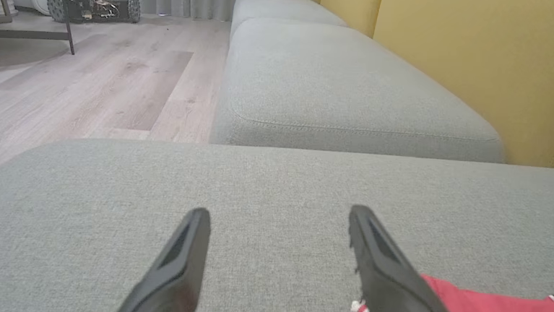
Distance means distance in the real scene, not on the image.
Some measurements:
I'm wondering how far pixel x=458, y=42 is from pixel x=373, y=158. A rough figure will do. 69cm
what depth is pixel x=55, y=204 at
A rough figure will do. 30cm
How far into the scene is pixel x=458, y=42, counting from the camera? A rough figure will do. 95cm
